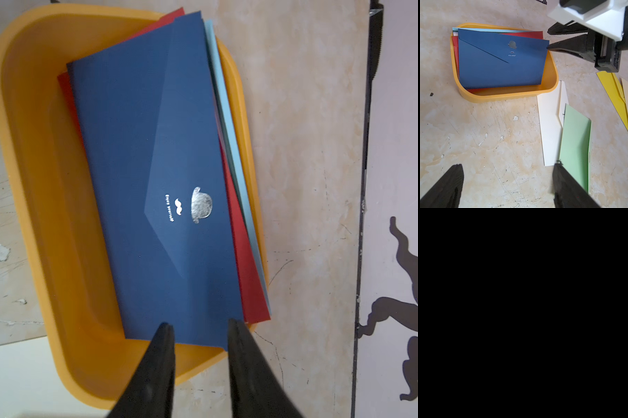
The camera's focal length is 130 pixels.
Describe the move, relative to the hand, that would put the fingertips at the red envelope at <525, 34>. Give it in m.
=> 0.05 to the right, 0.07 up, 0.28 forward
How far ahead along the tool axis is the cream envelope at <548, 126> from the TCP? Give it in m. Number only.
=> 0.22
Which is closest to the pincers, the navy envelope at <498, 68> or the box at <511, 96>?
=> box
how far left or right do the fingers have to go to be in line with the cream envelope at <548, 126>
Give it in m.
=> 0.11 to the right
